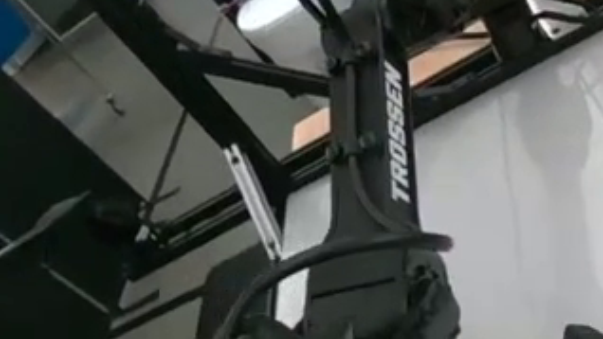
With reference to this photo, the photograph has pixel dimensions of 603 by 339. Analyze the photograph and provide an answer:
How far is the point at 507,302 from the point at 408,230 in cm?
22.2

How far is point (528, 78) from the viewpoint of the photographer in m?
0.722

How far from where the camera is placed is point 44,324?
255.4 centimetres

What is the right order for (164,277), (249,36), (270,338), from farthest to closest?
(164,277), (249,36), (270,338)

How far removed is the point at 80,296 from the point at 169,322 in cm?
48.7

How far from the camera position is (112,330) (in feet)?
9.087

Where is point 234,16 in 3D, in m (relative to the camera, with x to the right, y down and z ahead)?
(-0.280, -0.670, 2.898)

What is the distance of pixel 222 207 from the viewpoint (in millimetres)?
911

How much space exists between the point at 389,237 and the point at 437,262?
34 millimetres

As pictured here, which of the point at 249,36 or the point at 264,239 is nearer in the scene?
the point at 264,239

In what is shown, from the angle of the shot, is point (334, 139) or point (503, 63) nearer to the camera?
point (334, 139)

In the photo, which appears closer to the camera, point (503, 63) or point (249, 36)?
point (503, 63)

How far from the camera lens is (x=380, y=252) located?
318 millimetres

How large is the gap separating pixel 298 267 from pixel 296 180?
512mm

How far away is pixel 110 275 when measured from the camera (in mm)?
2976

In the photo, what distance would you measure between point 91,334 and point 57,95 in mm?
2793

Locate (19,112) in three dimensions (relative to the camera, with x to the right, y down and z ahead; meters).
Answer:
(-1.299, -0.252, 3.182)

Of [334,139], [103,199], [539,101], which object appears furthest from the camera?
[103,199]

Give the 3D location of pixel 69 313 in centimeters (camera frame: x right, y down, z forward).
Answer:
(-94.6, 60.2, 266.7)

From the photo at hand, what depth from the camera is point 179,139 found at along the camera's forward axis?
152.61 inches

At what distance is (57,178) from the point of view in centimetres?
314.5

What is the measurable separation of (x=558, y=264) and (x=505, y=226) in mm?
81

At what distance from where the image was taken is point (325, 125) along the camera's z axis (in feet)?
3.052
